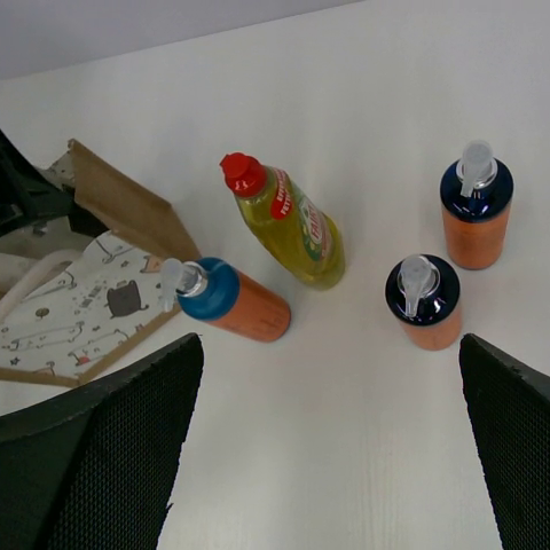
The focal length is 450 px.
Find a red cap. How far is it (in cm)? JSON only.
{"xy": [244, 174], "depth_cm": 32.2}
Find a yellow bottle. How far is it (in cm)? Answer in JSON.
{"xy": [292, 229], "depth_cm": 37.8}
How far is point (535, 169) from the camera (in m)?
0.472
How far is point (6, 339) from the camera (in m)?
0.416
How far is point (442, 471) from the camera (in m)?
0.414
